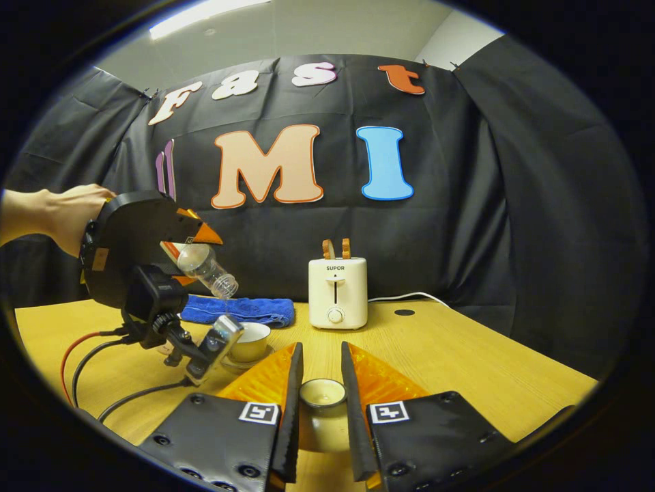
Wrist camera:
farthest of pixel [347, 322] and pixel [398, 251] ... pixel [398, 251]
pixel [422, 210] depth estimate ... 0.63 m
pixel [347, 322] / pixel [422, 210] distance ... 0.45 m
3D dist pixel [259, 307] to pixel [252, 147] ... 0.59 m
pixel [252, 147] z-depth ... 0.66 m
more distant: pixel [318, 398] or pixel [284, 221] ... pixel [284, 221]
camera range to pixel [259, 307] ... 0.53 m
